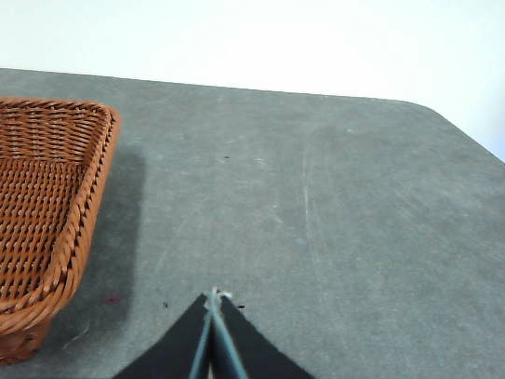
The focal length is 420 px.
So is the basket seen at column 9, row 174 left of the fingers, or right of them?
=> left
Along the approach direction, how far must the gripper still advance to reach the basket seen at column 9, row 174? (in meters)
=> 0.263 meters
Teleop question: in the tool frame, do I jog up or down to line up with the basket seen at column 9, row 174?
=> down
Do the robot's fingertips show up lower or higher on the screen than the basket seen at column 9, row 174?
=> lower
